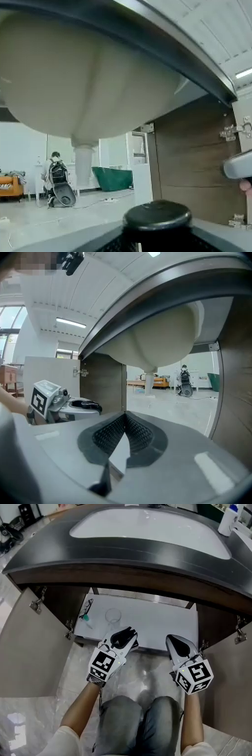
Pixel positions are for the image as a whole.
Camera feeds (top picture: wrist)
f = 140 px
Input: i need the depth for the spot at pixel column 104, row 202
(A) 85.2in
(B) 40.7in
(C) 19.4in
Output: (A) 85.2in
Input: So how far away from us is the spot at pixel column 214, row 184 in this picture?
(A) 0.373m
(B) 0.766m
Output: (A) 0.373m
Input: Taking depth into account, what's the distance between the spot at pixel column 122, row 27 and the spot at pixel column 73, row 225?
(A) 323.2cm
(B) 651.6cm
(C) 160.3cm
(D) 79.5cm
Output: (C) 160.3cm
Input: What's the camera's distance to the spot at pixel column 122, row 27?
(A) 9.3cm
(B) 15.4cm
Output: (B) 15.4cm
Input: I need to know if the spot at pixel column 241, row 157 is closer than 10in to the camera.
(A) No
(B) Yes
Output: (B) Yes
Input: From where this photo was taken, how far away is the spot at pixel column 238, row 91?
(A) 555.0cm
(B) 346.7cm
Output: (B) 346.7cm
